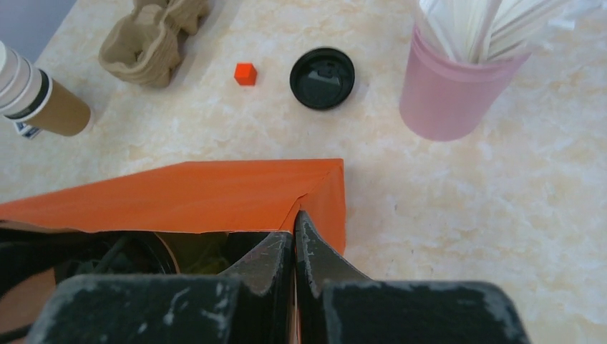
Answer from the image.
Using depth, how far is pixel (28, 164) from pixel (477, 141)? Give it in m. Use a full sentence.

A string stretched from pixel (28, 164) to pixel (477, 141) would measure 0.714 m.

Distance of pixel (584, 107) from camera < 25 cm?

no

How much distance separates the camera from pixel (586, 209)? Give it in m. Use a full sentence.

In camera coordinates, pixel (586, 209) has a depth of 0.349 m.

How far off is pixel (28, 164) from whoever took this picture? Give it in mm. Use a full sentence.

The depth of pixel (28, 164) is 530 mm.

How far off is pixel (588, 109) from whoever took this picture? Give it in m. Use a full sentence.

Along the camera's viewing axis, pixel (588, 109) is 0.380 m out.

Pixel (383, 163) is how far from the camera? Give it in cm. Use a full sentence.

Pixel (383, 163) appears at a camera distance of 41.0 cm.

